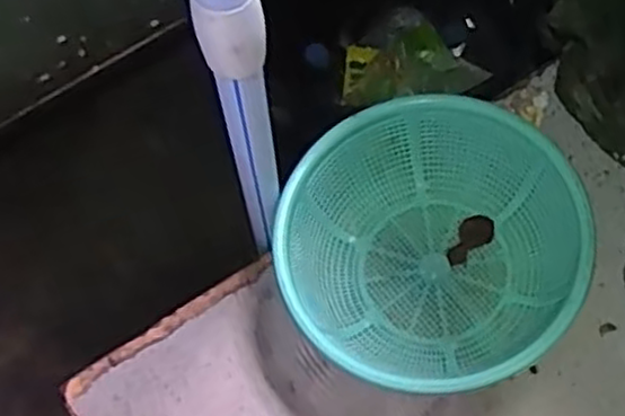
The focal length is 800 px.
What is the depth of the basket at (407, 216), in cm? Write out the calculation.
Edge pixels: (272, 244), (595, 244)
Physical span ≈ 21.1 cm
Apparent span = 595 - 272 = 323 px
Distance = focal length × physical span / apparent span = 800 × 21.1 / 323 = 52.3 cm
